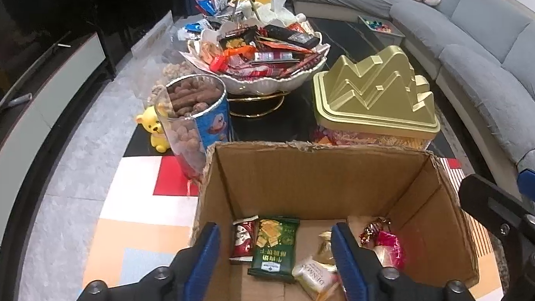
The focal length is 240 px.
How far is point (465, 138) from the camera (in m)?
1.002
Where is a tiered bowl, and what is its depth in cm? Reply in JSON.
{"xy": [257, 56], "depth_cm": 38.4}
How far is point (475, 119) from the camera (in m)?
0.791
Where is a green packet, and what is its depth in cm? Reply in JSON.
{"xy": [274, 247], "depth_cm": 27.5}
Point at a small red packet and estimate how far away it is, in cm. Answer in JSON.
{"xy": [242, 239], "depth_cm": 28.7}
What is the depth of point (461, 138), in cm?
101.3
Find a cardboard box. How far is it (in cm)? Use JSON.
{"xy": [317, 174], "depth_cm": 24.6}
